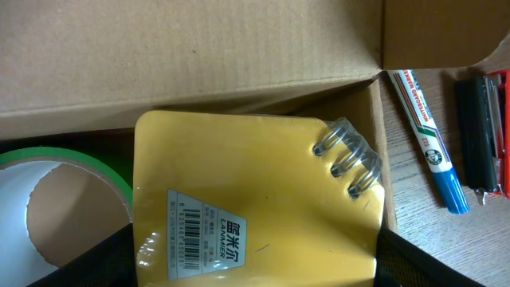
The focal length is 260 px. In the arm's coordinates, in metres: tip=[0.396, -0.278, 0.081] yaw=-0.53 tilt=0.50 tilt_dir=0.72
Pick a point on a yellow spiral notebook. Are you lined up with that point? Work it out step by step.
Yellow spiral notebook: at (259, 191)
Going straight down, the gripper lands at: (253, 235)
Gap right in the picture: about -0.002 m
Gap up in the picture: about 0.019 m
Picture right, in the arm's axes = (cos(yaw), sin(yaw)) = (cos(-0.53), sin(-0.53)) = (0.863, -0.506)
Picture up, in the arm's axes = (-sin(yaw), cos(yaw)) = (0.506, 0.863)
Move = gap right * picture right + gap up * picture up = -0.002 * (0.863, -0.506) + 0.019 * (0.506, 0.863) = (0.008, 0.017) m
New position = tip + move = (0.396, -0.278) + (0.008, 0.017) = (0.404, -0.261) m
Distance to move = sqrt(0.008^2 + 0.017^2) = 0.019 m
Lined up (within 0.02 m)? 0.019 < 0.02, so yes
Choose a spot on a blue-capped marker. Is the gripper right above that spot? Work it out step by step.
Blue-capped marker: at (402, 76)
Going straight down, the gripper lands at: (253, 235)
Gap right in the picture: about 0.123 m
Gap up in the picture: about 0.086 m
Picture right, in the arm's axes = (cos(yaw), sin(yaw)) = (cos(-0.53), sin(-0.53)) = (0.863, -0.506)
Picture up, in the arm's axes = (-sin(yaw), cos(yaw)) = (0.506, 0.863)
Move = gap right * picture right + gap up * picture up = 0.123 * (0.863, -0.506) + 0.086 * (0.506, 0.863) = (0.150, 0.012) m
New position = tip + move = (0.396, -0.278) + (0.150, 0.012) = (0.546, -0.266) m
Distance to move = sqrt(0.150^2 + 0.012^2) = 0.150 m
Lined up (within 0.02 m)? 0.150 >= 0.02, so no
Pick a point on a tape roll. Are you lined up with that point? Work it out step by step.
Tape roll: at (66, 195)
Going straight down, the gripper lands at: (253, 235)
Gap right in the picture: about -0.106 m
Gap up in the picture: about 0.001 m
Picture right, in the arm's axes = (cos(yaw), sin(yaw)) = (cos(-0.53), sin(-0.53)) = (0.863, -0.506)
Picture up, in the arm's axes = (-sin(yaw), cos(yaw)) = (0.506, 0.863)
Move = gap right * picture right + gap up * picture up = -0.106 * (0.863, -0.506) + 0.001 * (0.506, 0.863) = (-0.091, 0.054) m
New position = tip + move = (0.396, -0.278) + (-0.091, 0.054) = (0.305, -0.224) m
Distance to move = sqrt((-0.091)^2 + 0.054^2) = 0.106 m
Lined up (within 0.02 m)? 0.106 >= 0.02, so no
